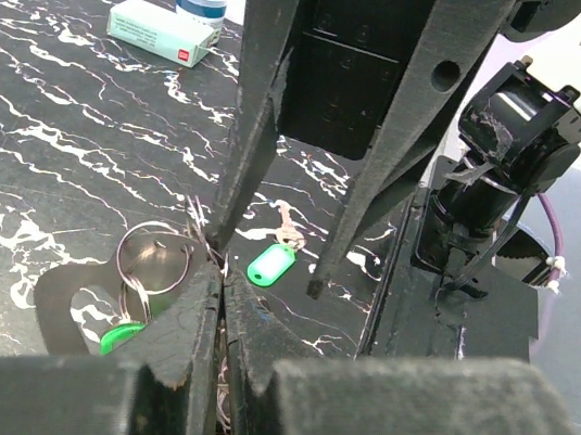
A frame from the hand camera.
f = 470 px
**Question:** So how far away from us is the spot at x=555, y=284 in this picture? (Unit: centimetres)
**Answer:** Approximately 47.1 centimetres.

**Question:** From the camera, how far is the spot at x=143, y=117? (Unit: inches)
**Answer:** Approximately 17.7 inches.

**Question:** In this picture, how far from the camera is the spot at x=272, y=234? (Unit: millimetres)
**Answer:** Approximately 390 millimetres.

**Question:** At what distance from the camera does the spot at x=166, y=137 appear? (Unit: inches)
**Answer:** Approximately 17.3 inches.

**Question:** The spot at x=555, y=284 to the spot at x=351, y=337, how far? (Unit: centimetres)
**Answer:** Approximately 24.1 centimetres.

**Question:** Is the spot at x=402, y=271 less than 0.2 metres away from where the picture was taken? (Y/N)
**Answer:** N.

